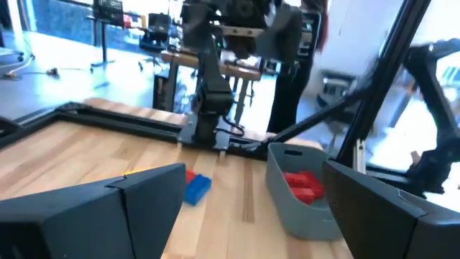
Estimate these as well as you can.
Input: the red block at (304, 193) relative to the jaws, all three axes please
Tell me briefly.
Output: To get to the red block at (304, 193): 12.6cm right, 20.7cm down and 27.9cm forward.
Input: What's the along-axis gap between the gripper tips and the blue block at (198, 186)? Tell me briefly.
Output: 26.6cm.
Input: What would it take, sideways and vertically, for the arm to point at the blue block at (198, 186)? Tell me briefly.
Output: 7.2cm left and 18.3cm down, then it's aligned.
